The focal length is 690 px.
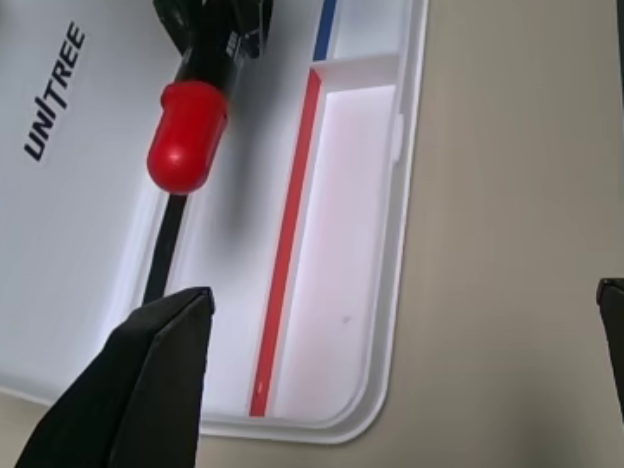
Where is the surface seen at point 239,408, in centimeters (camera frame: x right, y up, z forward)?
(-2.3, -5.6, 21.9)

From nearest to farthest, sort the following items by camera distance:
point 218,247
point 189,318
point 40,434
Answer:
point 40,434, point 189,318, point 218,247

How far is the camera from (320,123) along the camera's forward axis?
264 millimetres

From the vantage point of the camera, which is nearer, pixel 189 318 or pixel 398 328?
pixel 189 318

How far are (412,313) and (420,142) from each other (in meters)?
0.07

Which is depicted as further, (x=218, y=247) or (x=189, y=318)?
(x=218, y=247)

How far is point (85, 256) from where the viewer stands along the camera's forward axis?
23.4 cm

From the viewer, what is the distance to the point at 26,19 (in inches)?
8.91

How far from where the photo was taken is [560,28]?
25.5 centimetres

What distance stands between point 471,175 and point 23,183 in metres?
0.14

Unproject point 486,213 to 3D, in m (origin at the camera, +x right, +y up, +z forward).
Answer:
(0.059, 0.007, 0.228)

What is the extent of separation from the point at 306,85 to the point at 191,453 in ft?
0.60

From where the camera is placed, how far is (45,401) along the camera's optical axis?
0.701 ft

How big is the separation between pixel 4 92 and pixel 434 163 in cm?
14.0

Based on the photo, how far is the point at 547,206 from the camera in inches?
8.74

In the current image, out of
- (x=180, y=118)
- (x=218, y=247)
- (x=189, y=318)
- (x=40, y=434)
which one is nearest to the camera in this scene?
(x=40, y=434)

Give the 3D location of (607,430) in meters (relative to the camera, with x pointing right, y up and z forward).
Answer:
(0.082, -0.055, 0.182)

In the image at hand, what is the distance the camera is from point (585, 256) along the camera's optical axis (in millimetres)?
209

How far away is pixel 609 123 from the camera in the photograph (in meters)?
0.23

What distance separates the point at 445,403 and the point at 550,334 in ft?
0.12

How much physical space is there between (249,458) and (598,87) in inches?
6.79

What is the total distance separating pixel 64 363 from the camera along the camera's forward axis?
22.1 centimetres

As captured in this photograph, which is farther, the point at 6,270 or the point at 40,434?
the point at 6,270
